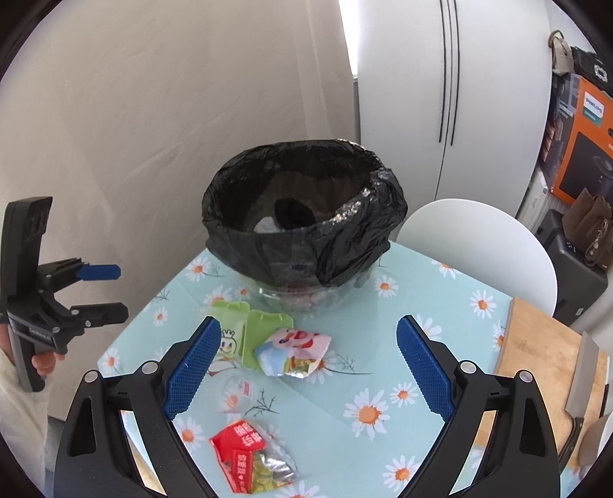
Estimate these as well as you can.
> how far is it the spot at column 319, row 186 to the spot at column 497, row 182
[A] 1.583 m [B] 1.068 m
B
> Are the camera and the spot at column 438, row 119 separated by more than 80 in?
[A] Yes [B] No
B
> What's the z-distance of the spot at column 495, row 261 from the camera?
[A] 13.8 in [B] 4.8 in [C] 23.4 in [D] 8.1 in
A
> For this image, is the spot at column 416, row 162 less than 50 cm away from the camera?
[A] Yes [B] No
B
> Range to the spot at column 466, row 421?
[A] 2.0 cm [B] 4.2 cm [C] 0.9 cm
B
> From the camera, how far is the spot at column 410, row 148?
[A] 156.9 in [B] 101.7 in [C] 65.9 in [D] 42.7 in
D
